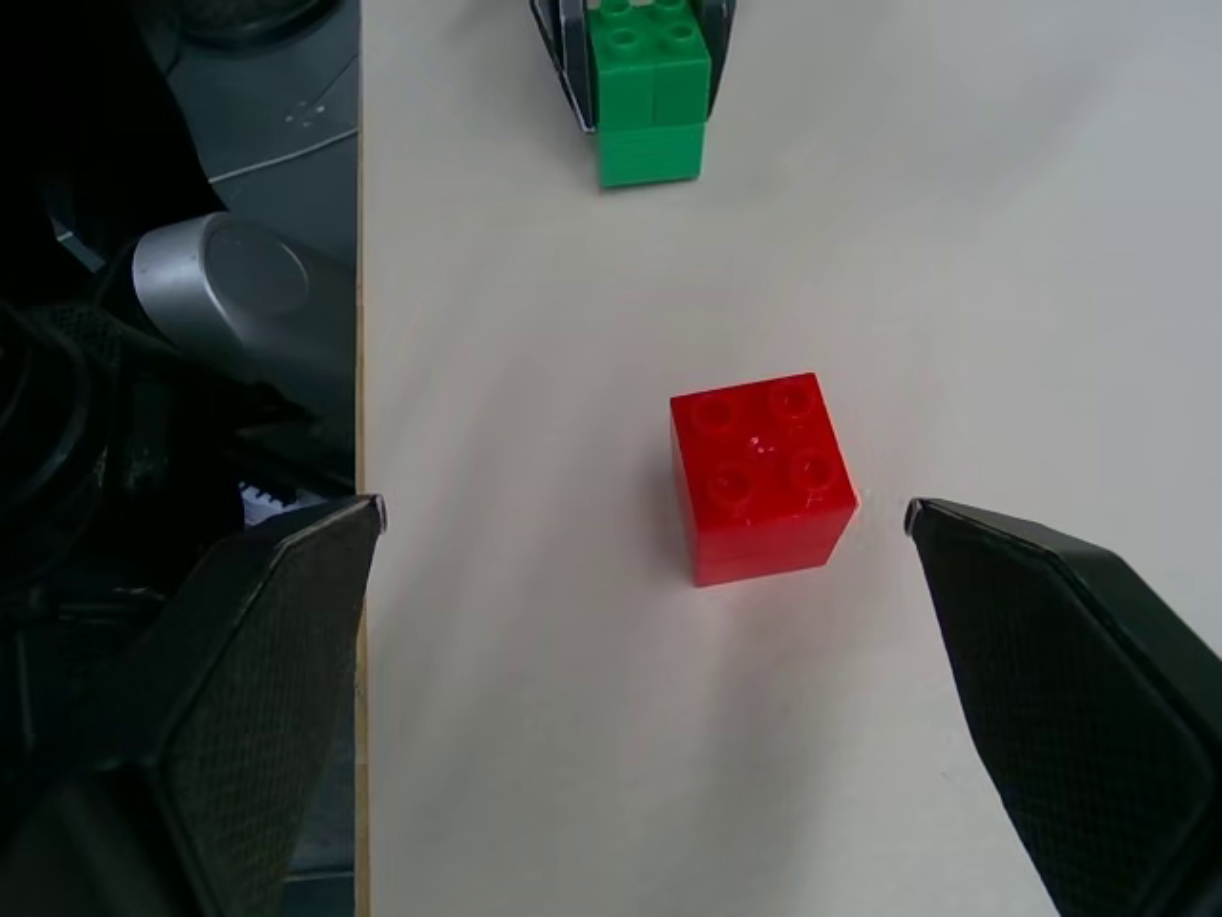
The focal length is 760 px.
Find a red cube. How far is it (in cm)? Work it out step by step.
Position in the image: (760, 476)
Endpoints: (681, 492), (846, 464)
Size in the image = √((846 − 681)² + (492 − 464)²) = 167 px
True size ≈ 3.2 cm
Distance = focal length × true size / size in the image = 760 × 3.2 / 167 = 14.6 cm
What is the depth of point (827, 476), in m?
0.142
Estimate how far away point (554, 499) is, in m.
0.182
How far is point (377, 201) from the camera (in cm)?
23.7
